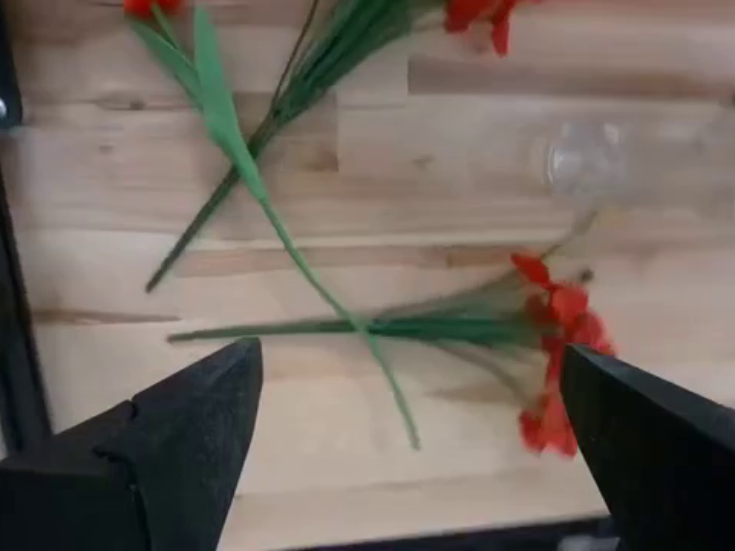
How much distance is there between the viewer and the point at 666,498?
7.9 cm

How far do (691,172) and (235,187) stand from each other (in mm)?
285

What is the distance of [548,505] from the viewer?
15.10 inches

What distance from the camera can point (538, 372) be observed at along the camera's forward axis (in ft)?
1.093

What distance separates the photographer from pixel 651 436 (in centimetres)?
8.2

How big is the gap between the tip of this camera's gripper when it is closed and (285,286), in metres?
0.199

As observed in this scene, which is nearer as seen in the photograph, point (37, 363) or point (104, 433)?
point (104, 433)

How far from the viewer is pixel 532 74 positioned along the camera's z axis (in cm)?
28.2

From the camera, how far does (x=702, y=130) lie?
0.307 m

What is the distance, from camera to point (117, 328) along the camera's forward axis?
290mm

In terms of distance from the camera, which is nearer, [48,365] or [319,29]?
[319,29]

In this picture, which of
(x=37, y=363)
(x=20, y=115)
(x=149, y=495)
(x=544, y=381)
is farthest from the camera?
(x=544, y=381)

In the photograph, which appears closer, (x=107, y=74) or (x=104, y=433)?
(x=104, y=433)

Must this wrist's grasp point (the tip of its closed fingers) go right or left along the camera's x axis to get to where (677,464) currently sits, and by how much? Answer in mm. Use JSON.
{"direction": "right", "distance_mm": 37}

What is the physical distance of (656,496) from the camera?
0.081 meters

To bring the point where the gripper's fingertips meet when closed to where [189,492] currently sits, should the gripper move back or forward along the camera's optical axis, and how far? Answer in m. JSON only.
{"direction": "back", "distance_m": 0.036}

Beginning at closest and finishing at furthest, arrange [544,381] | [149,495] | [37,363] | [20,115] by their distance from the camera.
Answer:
1. [149,495]
2. [20,115]
3. [37,363]
4. [544,381]

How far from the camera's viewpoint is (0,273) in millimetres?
257

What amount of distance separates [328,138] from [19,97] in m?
0.148

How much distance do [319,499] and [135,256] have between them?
0.679 feet

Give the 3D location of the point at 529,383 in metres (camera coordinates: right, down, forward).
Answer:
(0.110, 0.074, 0.337)

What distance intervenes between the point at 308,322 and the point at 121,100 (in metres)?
0.158

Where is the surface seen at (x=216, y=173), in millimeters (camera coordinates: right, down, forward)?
(-83, -56, 273)

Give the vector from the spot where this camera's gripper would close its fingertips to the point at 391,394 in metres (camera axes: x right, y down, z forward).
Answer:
(0.005, 0.059, 0.222)

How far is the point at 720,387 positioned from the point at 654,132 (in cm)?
21.1

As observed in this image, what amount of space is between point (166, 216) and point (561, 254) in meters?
0.242

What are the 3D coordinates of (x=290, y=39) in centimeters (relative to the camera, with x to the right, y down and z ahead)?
(-4.0, -12.3, 25.9)
